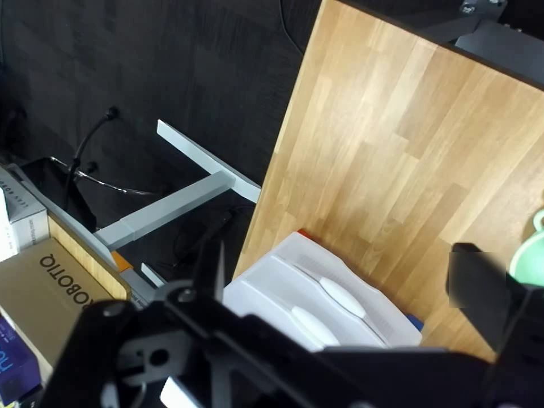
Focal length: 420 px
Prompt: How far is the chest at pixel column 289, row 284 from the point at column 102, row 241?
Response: Somewhere around 0.95 m.

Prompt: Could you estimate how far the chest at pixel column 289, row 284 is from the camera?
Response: That's 0.63 m.

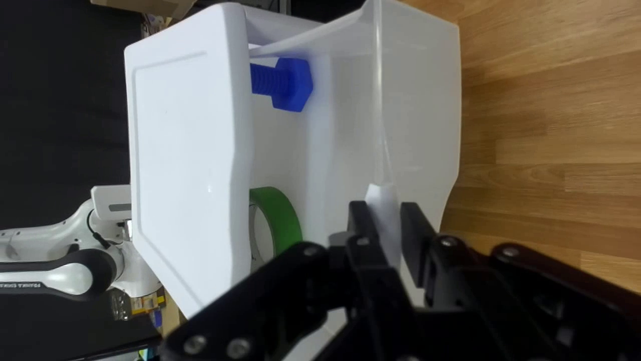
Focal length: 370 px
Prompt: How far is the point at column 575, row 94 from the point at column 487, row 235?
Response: Somewhere around 0.16 m.

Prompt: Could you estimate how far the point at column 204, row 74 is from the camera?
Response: That's 0.30 m.

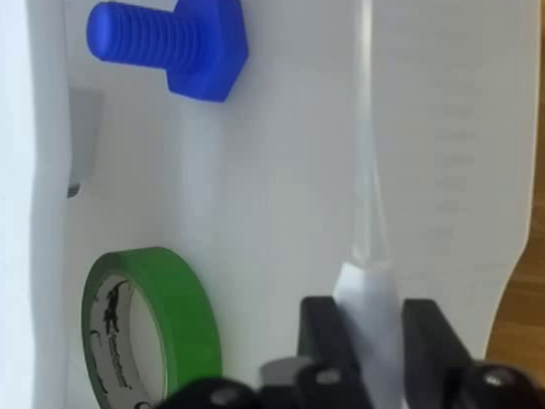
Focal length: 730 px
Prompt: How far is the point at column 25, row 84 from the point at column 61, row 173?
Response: Somewhere around 0.04 m.

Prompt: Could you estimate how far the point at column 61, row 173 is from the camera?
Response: That's 0.30 m.

